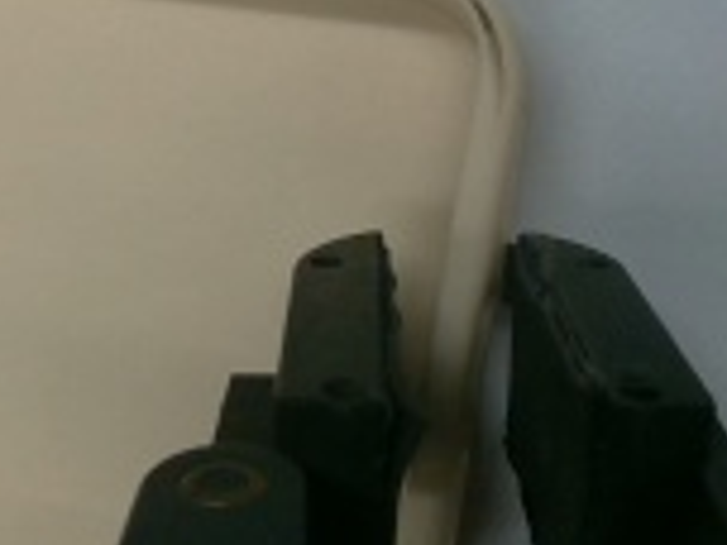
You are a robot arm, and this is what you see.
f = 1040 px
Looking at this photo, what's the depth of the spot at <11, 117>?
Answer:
Relative to the camera, the spot at <11, 117> sits at a depth of 121 millimeters.
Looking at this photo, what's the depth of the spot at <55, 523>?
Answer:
Relative to the camera, the spot at <55, 523> sits at a depth of 113 millimeters.
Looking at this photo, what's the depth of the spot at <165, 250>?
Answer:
Relative to the camera, the spot at <165, 250> sits at a depth of 116 millimeters.
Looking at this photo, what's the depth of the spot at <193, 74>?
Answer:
Relative to the camera, the spot at <193, 74> sits at a depth of 117 millimeters.
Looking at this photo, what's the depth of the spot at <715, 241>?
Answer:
Relative to the camera, the spot at <715, 241> sits at a depth of 108 millimeters.
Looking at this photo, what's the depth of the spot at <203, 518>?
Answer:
Relative to the camera, the spot at <203, 518> sits at a depth of 65 millimeters.
